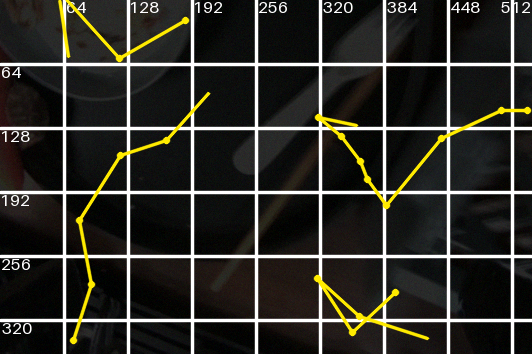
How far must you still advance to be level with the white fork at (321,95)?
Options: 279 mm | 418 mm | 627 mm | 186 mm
186 mm

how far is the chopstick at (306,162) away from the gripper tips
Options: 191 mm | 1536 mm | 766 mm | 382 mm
191 mm

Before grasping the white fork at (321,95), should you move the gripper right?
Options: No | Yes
Yes

